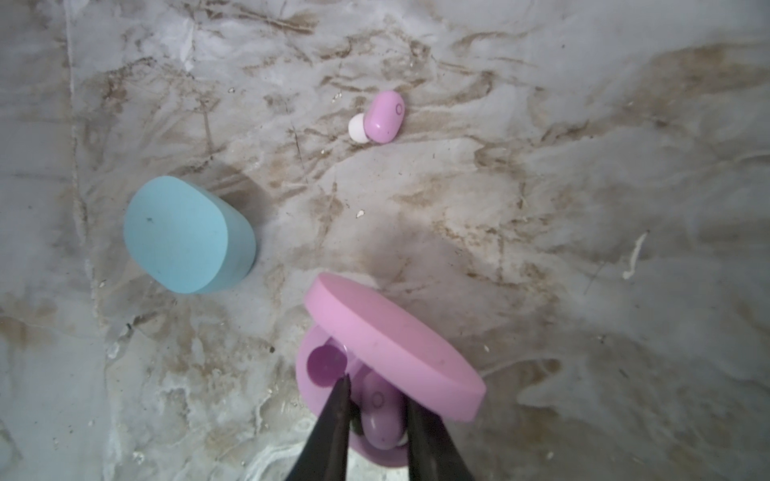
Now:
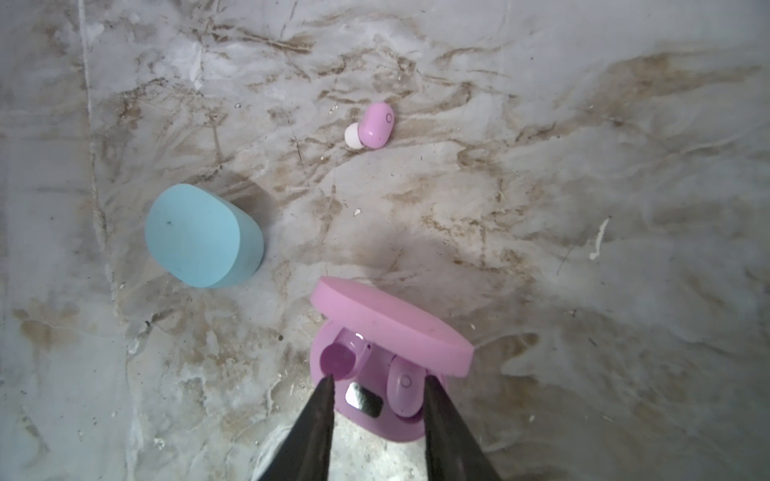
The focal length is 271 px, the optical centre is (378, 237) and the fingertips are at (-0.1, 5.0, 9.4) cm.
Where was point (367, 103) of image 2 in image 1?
[375, 92]
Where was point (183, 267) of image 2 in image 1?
[163, 270]
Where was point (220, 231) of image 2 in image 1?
[206, 231]
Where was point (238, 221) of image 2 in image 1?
[226, 219]
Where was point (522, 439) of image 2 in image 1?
[538, 477]
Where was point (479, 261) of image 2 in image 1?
[496, 274]
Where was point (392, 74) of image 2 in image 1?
[404, 60]
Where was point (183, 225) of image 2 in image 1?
[164, 222]
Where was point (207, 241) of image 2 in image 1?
[190, 241]
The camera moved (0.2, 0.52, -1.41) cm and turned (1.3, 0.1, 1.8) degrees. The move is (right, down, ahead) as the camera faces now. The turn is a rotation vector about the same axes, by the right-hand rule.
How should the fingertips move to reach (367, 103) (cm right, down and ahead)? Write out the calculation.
Match in image 1: (375, 92)
Lens distortion: small
Corrected for the turn = (375, 92) rotated by (-1.3, -0.1, -1.8) degrees = (370, 100)
Disparity in x = 370 - 367 = 3 px, too small to triangulate
Depth by eye ~ 15.0 cm
Right of the camera ~ -0.6 cm
Down from the camera ~ -7.0 cm
From the fingertips = (right, down, depth) - fingertips = (-0.6, -7.0, 15.0) - (-0.1, 5.0, 9.4) = (-0.5, -12.0, 5.6) cm
Is that point where the fingertips would close? no
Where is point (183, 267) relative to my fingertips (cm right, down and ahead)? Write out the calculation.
Match in image 1: (163, 270)
Lens distortion: small
Corrected for the turn = (163, 270) rotated by (-1.3, -0.1, -1.8) degrees = (163, 283)
Disparity in x = 163 - 183 = -20 px
Pixels from centre = 163 - 378 = -215 px
Depth = (focal length * move right - pixels from centre * move ahead) / disparity = (271 * 0.2 - (-215) * (-1.41)) / (-20) = (54.2 - 303.15) / (-20) = -248.95 / (-20) = 12.4 cm
Right of the camera = (x - centre x) * depth / focal length = (183 - 378) * 12.4 / 271 = -8.9 cm
Down from the camera = (y - centre y) * depth / focal length = (267 - 237) * 12.4 / 271 = 1.4 cm
From the fingertips = (right, down, depth) - fingertips = (-8.9, 1.4, 12.4) - (-0.1, 5.0, 9.4) = (-8.8, -3.6, 3.0) cm
Is that point where the fingertips would close? no
